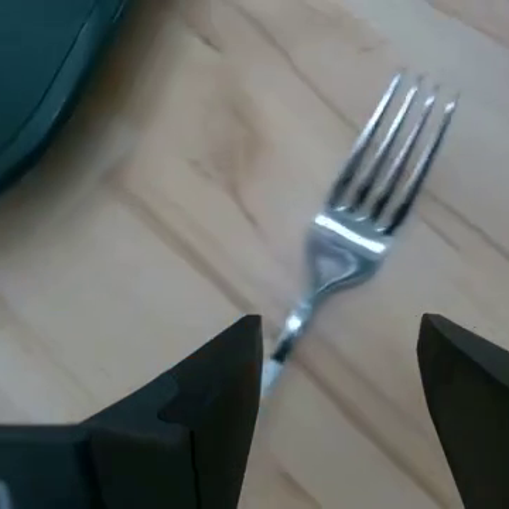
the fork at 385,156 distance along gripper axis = 7.3 centimeters
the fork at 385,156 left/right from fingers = Right by 2.2 centimeters
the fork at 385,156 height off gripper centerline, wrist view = Up by 3.1 centimeters
